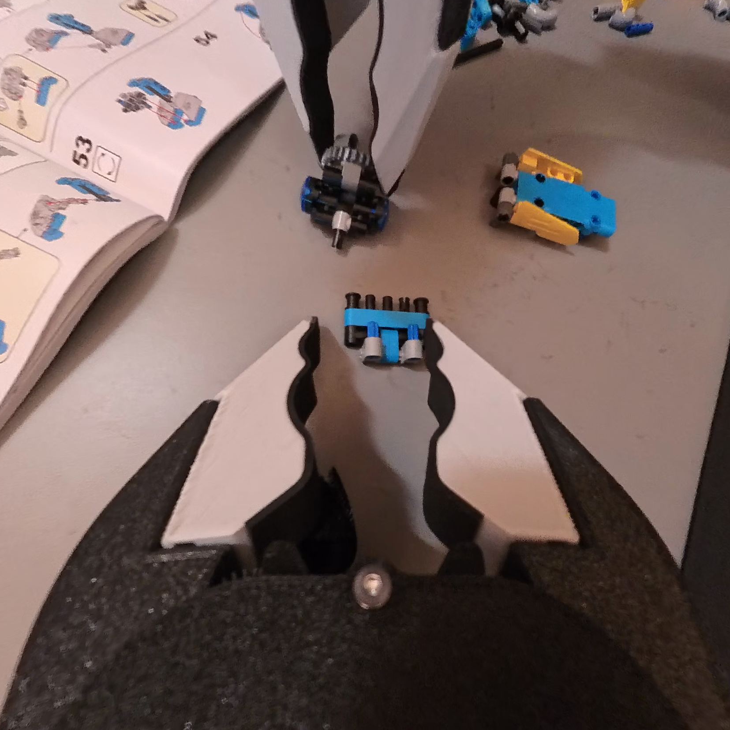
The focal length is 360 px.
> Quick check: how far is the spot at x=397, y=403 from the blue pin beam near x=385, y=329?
Approximately 3.3 cm.
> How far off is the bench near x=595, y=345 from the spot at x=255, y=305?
Approximately 16.9 cm.
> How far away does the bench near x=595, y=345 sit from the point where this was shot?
Approximately 17.8 cm.
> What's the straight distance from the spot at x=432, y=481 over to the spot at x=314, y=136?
Approximately 14.9 cm.
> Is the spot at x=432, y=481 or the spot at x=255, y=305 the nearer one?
The spot at x=432, y=481.
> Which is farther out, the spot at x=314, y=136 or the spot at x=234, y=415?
The spot at x=314, y=136.
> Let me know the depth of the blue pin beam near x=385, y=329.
Approximately 15.7 cm.
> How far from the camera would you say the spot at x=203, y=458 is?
Approximately 7.7 cm.
